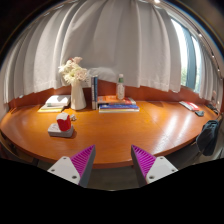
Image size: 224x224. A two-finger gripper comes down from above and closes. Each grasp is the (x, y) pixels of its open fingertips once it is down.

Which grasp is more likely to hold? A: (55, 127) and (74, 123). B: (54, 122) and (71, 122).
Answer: B

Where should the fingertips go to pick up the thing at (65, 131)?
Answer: [[55, 120], [72, 116]]

